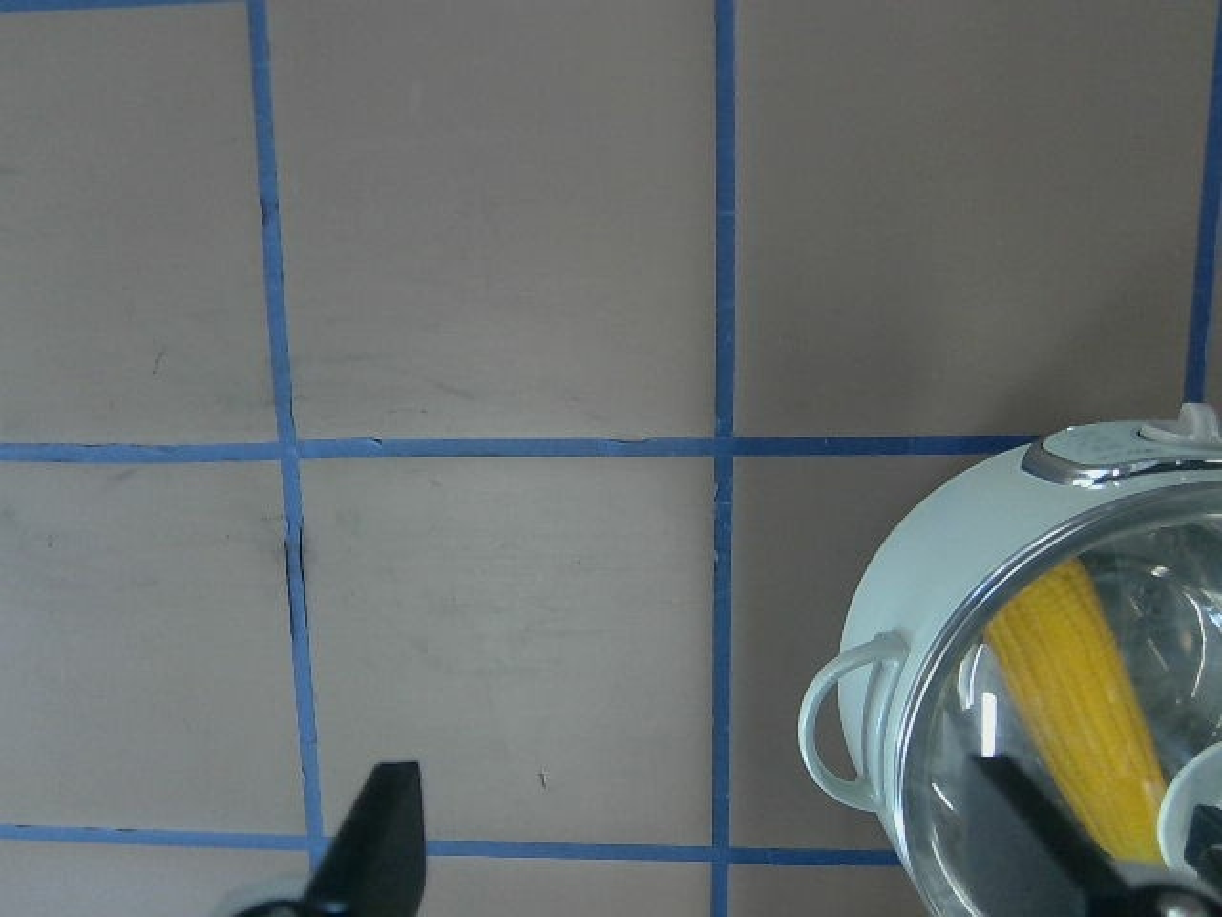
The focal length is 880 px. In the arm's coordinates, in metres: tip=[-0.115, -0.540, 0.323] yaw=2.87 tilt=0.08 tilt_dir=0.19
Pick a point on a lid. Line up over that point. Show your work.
Lid: pixel (1075, 669)
Going straight down, the gripper lands at: (684, 483)
Offset right in the image ≈ 0.168 m
Offset up in the image ≈ -0.065 m
Image right, in the arm's axes = (cos(yaw), sin(yaw)) = (cos(2.87), sin(2.87)) = (-0.963, 0.268)
Image up, in the arm's axes = (-sin(yaw), cos(yaw)) = (-0.268, -0.963)
Move = offset right × image right + offset up × image up = 0.168 × (-0.963, 0.268) + (-0.065) × (-0.268, -0.963) = (-0.144, 0.108) m
Target = tip + move = (-0.115, -0.540) + (-0.144, 0.108) = (-0.259, -0.432) m
Distance to move = √((-0.144)² + 0.108²) = 0.180 m
Lined up already (within 0.02 m)? 0.180 ≥ 0.02, so no
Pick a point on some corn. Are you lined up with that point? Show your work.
Corn: pixel (1051, 639)
Going straight down, the gripper lands at: (684, 483)
Offset right in the image ≈ 0.157 m
Offset up in the image ≈ -0.052 m
Image right, in the arm's axes = (cos(yaw), sin(yaw)) = (cos(2.87), sin(2.87)) = (-0.963, 0.268)
Image up, in the arm's axes = (-sin(yaw), cos(yaw)) = (-0.268, -0.963)
Move = offset right × image right + offset up × image up = 0.157 × (-0.963, 0.268) + (-0.052) × (-0.268, -0.963) = (-0.137, 0.092) m
Target = tip + move = (-0.115, -0.540) + (-0.137, 0.092) = (-0.252, -0.448) m
Distance to move = √((-0.137)² + 0.092²) = 0.165 m
Lined up (within 0.02 m)? 0.165 ≥ 0.02, so no
